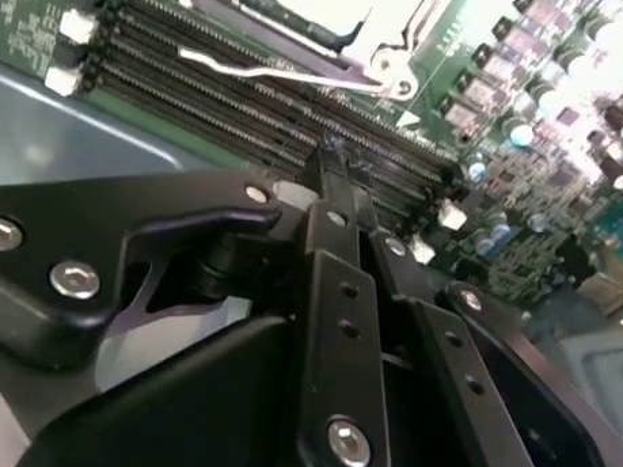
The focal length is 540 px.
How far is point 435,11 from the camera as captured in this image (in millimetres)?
172

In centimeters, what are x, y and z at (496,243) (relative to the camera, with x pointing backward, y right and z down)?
(-22.9, 7.7, 0.4)

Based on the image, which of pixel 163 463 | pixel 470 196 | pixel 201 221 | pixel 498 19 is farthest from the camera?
pixel 470 196

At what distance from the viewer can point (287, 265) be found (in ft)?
0.363

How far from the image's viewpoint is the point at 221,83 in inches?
7.49

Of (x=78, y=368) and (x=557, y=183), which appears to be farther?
(x=557, y=183)

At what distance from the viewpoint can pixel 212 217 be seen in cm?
9.9

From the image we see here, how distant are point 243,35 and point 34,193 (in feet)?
0.388

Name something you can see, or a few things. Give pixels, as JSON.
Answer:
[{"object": "thin wire lever", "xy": [282, 72]}]

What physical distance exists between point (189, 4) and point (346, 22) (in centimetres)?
5.2

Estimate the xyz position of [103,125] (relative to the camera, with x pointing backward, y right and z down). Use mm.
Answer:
(-195, -77, -40)

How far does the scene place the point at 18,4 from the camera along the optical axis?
0.579 ft

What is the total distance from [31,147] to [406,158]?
13.3 cm

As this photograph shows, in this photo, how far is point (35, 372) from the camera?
68 mm

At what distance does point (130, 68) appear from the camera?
186 millimetres

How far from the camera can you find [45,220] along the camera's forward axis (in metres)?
0.077

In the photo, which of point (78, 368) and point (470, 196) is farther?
point (470, 196)

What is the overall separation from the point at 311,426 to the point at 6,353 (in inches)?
1.59
